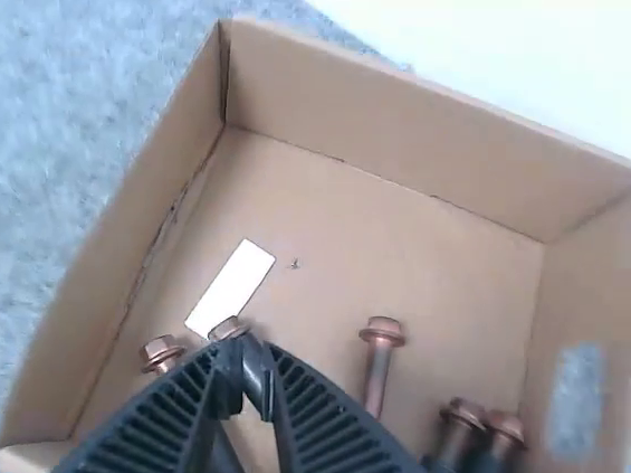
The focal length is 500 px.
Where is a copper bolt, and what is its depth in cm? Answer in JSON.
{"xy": [230, 327], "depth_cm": 22.1}
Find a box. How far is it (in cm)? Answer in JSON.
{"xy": [436, 211], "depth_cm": 26.1}
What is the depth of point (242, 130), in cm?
25.9
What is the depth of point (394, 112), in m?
0.225
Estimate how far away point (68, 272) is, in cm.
16.2
